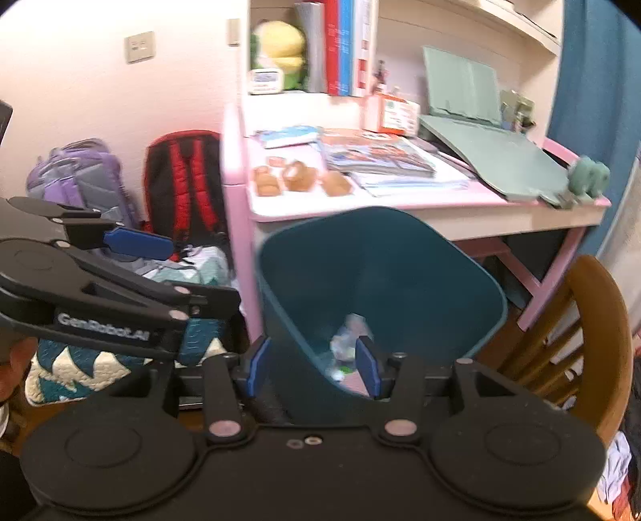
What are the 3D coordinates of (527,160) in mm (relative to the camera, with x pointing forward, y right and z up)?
(581, 540, 289)

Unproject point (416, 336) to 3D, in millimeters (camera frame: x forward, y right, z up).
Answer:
(411, 147, -91)

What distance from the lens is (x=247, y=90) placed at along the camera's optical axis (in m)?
0.56

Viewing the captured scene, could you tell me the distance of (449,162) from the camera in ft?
1.80

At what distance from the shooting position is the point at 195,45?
583 millimetres

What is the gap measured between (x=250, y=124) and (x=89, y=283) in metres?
0.61

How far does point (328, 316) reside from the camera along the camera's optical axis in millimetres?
450

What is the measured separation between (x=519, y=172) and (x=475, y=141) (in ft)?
0.46

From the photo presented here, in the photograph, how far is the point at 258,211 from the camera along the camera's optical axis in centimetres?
36.2

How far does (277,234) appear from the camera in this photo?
313mm

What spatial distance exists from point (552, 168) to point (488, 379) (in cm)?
86.6

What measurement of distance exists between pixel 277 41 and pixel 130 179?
23.13 inches

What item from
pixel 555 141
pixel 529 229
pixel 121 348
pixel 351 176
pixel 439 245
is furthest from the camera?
pixel 555 141

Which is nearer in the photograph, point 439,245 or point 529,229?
point 439,245

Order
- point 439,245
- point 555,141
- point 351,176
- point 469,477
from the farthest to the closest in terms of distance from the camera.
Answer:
point 555,141 > point 351,176 > point 439,245 > point 469,477

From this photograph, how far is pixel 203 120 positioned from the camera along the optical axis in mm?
729

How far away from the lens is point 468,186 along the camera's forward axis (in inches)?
18.19

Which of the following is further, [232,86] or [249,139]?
[232,86]

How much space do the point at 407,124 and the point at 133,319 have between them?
0.71m

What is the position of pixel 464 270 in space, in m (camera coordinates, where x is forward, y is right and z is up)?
(0.318, 0.174, 0.004)

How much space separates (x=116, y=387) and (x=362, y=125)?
717 millimetres

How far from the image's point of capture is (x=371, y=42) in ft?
1.69

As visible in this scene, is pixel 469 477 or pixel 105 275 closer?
pixel 469 477
